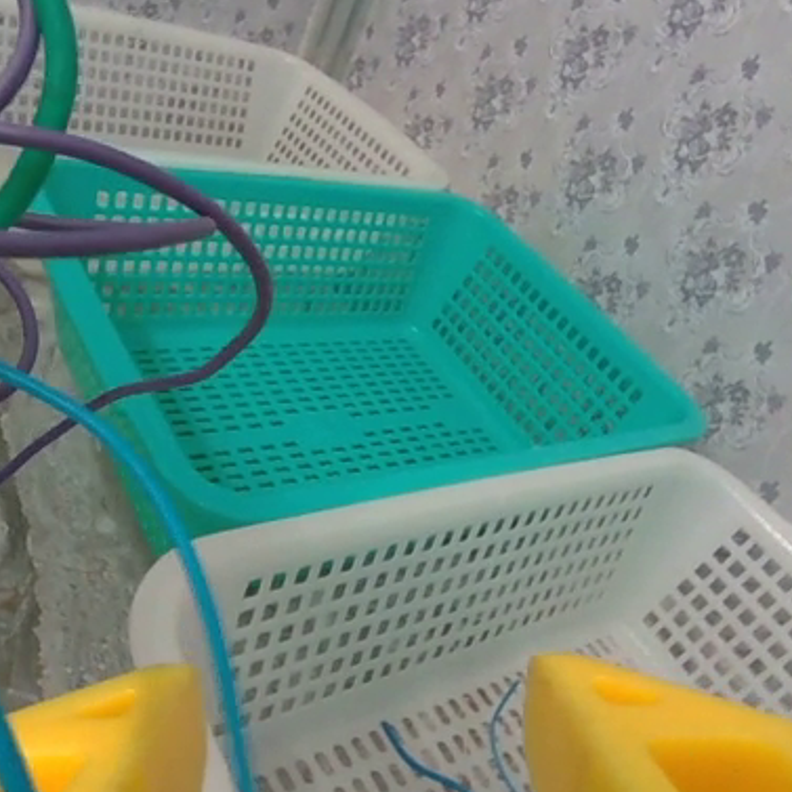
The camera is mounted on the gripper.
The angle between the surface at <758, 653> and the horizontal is 74 degrees.
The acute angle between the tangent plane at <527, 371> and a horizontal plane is 77 degrees.
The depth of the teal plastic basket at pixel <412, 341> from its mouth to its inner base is 10.2 cm.
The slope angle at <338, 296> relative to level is 79 degrees.
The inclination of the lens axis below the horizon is 33 degrees.
